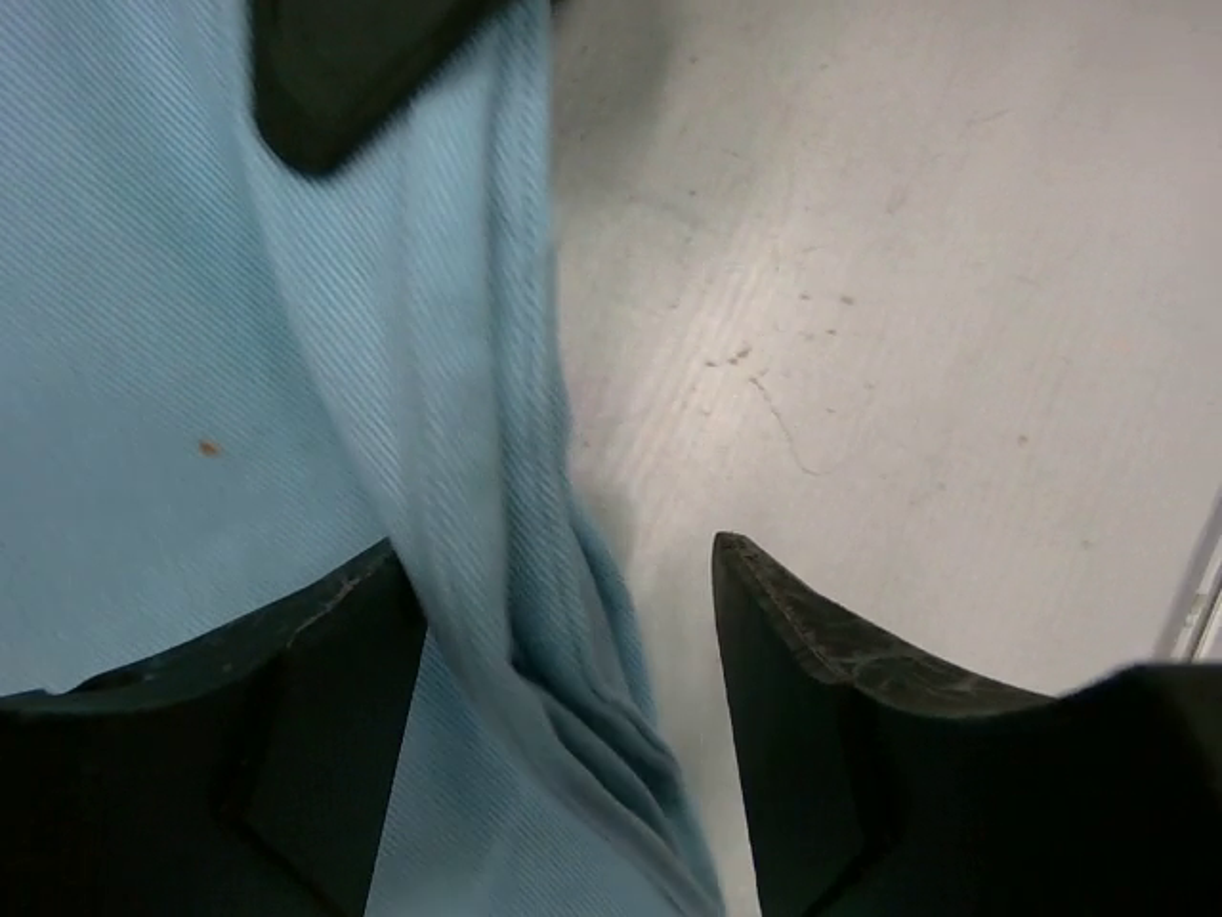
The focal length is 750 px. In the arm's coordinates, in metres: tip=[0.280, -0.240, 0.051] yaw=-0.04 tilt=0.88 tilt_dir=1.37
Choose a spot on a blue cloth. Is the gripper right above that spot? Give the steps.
Blue cloth: at (270, 371)
Where the gripper would land: (569, 550)
Offset right in the picture ≈ -0.060 m
Offset up in the picture ≈ 0.036 m
Picture right, in the arm's axes = (cos(yaw), sin(yaw)) = (cos(-0.04), sin(-0.04)) = (0.999, -0.040)
Picture up, in the arm's axes = (-sin(yaw), cos(yaw)) = (0.040, 0.999)
Move = offset right × picture right + offset up × picture up = -0.060 × (0.999, -0.040) + 0.036 × (0.040, 0.999) = (-0.059, 0.038) m
Target = tip + move = (0.280, -0.240) + (-0.059, 0.038) = (0.221, -0.202) m
Distance to move = √((-0.059)² + 0.038²) = 0.070 m
Lined up (within 0.02 m)? 0.070 ≥ 0.02, so no
